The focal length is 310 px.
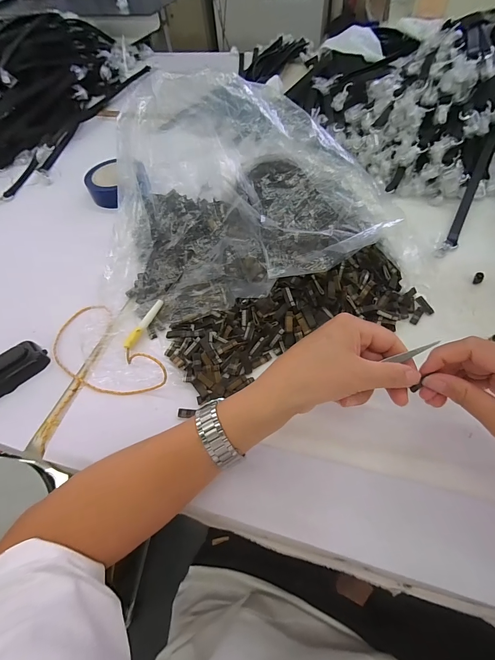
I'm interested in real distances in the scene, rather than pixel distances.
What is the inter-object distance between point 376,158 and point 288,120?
0.224 meters

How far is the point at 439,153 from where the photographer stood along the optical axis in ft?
1.722

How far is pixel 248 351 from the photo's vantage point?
397mm

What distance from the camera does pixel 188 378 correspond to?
38.8cm

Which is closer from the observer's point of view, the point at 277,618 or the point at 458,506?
the point at 458,506

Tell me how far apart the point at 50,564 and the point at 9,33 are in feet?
3.998

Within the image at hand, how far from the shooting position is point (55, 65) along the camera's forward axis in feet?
2.765

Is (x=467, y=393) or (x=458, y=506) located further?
(x=458, y=506)

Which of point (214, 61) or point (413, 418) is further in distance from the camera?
point (214, 61)

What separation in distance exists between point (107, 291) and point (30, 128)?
24.36 inches

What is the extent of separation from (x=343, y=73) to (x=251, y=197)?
43.5 centimetres

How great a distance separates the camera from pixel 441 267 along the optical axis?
1.534 feet

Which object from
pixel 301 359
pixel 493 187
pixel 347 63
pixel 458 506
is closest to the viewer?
pixel 301 359

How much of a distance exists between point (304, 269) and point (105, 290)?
0.977ft

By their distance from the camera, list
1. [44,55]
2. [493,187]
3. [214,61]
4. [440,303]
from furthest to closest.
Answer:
[214,61] > [44,55] > [493,187] > [440,303]

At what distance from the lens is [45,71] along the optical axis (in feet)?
2.700

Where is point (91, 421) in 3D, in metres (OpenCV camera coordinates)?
(-0.181, 0.106, 0.365)

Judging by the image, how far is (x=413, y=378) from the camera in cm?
29.2

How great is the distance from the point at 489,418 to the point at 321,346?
151mm

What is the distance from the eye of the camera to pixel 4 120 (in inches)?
29.24

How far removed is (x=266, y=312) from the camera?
0.413 meters

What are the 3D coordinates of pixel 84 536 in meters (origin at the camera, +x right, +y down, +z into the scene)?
(-0.135, 0.172, 0.262)

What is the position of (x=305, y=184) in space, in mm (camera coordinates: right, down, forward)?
(82, -207, 446)
